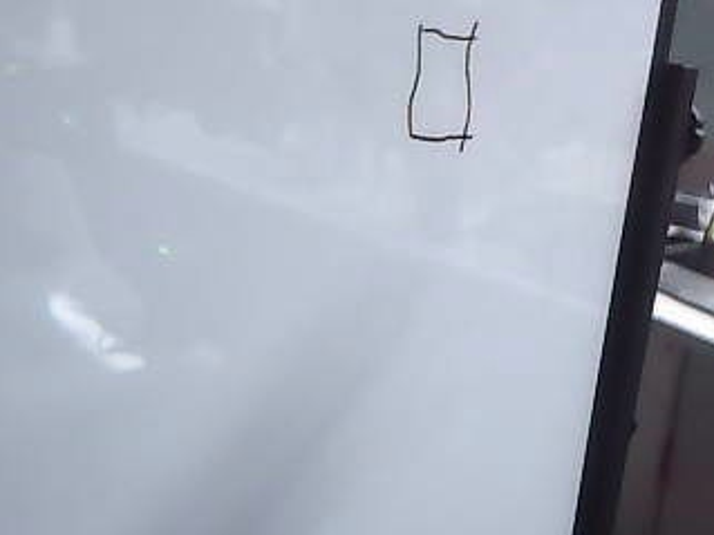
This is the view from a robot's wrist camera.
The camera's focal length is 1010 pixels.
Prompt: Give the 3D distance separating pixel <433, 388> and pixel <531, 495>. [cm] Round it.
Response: 17 cm

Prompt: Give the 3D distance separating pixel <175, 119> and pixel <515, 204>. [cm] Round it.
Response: 27 cm

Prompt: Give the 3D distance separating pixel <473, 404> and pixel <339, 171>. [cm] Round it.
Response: 23 cm

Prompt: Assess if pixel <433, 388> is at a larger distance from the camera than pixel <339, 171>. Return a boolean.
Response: True

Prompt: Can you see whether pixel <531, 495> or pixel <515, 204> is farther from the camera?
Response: Pixel <531, 495>

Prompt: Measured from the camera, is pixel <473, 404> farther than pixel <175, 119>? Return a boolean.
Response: True

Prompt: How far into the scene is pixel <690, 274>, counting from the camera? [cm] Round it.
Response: 160 cm

